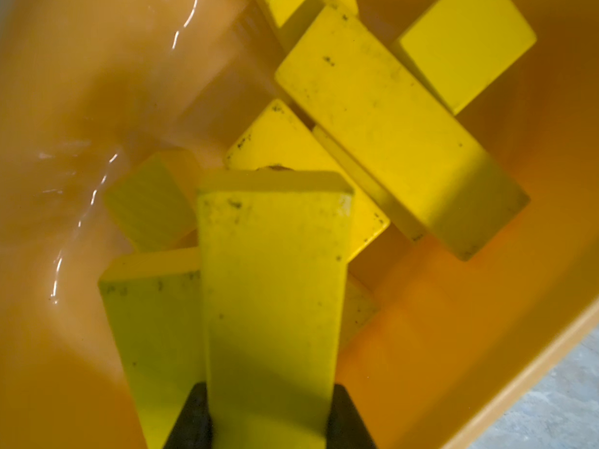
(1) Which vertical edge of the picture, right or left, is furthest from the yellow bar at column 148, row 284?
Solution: right
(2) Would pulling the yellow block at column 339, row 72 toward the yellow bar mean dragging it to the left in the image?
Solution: yes
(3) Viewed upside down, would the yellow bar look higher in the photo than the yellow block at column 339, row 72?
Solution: yes
